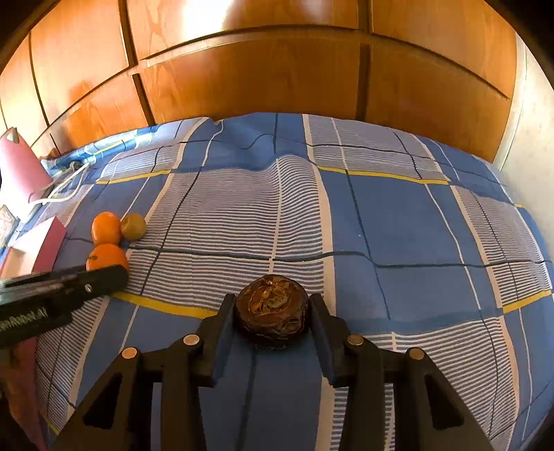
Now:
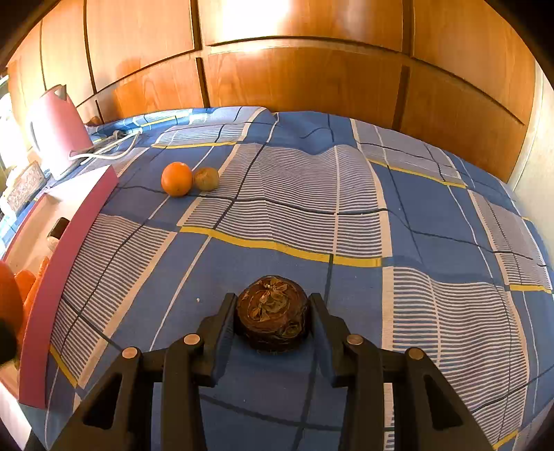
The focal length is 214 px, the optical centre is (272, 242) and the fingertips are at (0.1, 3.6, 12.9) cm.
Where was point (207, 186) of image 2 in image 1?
[132, 237]
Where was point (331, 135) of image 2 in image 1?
[273, 144]
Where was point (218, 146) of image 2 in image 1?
[153, 177]
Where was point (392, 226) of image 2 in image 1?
[340, 274]
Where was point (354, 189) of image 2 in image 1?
[295, 222]
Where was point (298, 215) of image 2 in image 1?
[227, 265]
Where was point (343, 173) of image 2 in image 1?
[284, 197]
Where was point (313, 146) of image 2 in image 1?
[257, 159]
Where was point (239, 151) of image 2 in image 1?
[172, 182]
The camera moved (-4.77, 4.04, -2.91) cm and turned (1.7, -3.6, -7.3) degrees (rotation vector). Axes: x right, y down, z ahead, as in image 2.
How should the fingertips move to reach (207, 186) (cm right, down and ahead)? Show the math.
Match in image 1: (132, 237)
Lens distortion: too large to triangulate
Estimated depth ≈ 19.9 cm
Right of the camera ≈ -6.4 cm
Down from the camera ≈ -5.5 cm
Offset = (right, down, depth) - fingertips = (-6.4, -5.5, 19.9) - (0.1, 3.6, 12.9) = (-6.5, -9.1, 7.0) cm
Between the fingers? no
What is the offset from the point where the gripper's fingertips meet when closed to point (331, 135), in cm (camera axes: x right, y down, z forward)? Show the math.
Match in image 1: (273, 144)
Lens distortion: too large to triangulate
Estimated depth ≈ 24.2 cm
Right of the camera ≈ 7.6 cm
Down from the camera ≈ -13.7 cm
Offset = (right, down, depth) - fingertips = (7.6, -13.7, 24.2) - (0.1, 3.6, 12.9) = (7.5, -17.3, 11.3) cm
Between the fingers? no
